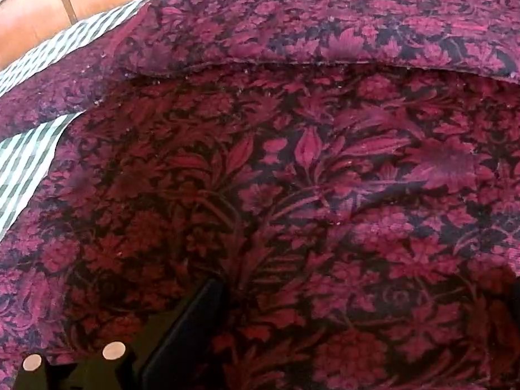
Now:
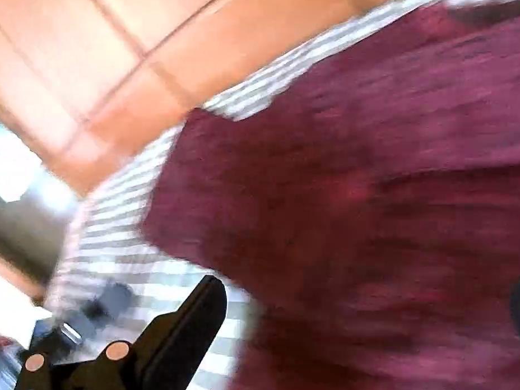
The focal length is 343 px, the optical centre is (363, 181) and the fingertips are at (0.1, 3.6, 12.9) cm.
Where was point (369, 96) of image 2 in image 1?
[215, 0]
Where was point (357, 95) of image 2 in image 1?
out of view
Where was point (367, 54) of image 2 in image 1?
out of view
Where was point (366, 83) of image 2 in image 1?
out of view
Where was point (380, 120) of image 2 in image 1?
[213, 16]
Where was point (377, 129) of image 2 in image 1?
[207, 22]
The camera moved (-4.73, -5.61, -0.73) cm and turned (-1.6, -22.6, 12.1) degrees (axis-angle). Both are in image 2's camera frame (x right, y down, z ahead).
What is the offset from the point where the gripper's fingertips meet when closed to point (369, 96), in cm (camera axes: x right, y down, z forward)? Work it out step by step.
In image 1: (215, 0)
Lens distortion: too large to triangulate
Estimated depth ≈ 23.0 cm
Right of the camera ≈ 0.4 cm
Down from the camera ≈ -5.9 cm
Offset = (right, down, depth) - fingertips = (0.4, -5.9, 23.0) - (0.1, 3.6, 12.9) = (0.3, -9.5, 10.1) cm
Between the fingers? no
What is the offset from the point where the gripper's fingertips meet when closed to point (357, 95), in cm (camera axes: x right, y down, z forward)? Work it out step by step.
In image 1: out of view, so can't triangulate
Estimated depth ≈ 23.7 cm
Right of the camera ≈ -0.4 cm
Down from the camera ≈ -6.1 cm
Offset = (right, down, depth) - fingertips = (-0.4, -6.1, 23.7) - (0.1, 3.6, 12.9) = (-0.5, -9.7, 10.8) cm
Between the fingers? no
